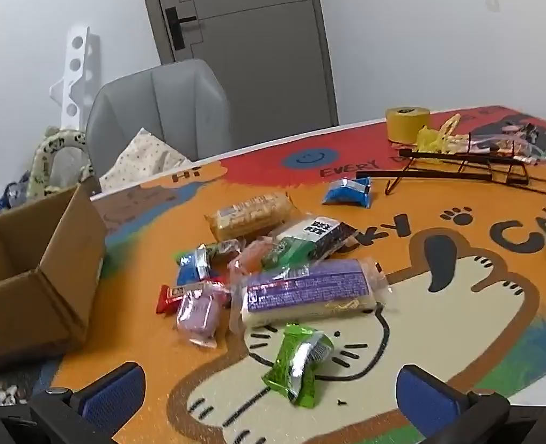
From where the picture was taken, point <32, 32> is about 165.2 cm away.
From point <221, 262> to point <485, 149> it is 45.4 cm.
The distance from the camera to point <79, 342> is 35.0 cm.
